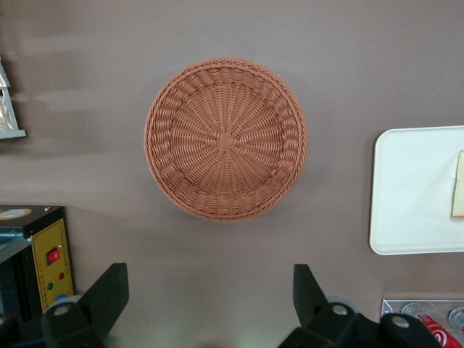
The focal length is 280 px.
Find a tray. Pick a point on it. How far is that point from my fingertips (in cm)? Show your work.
Where the fingertips would meet: at (213, 267), depth: about 16.3 cm
Tray: at (413, 196), depth: about 57.2 cm
Forward = object depth - fingertip depth = 57.2 - 16.3 = 40.9 cm
Right of the fingertips: about 38.0 cm
Down from the fingertips: about -1.5 cm
Total distance = sqrt(forward^2 + right^2 + down^2) = sqrt(40.9^2 + 38.0^2 + (-1.5)^2) = 55.8 cm
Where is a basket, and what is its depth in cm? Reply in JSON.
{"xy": [226, 138], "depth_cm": 54.1}
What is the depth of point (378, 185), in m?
0.568
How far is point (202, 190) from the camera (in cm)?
56.3
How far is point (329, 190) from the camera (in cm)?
57.4
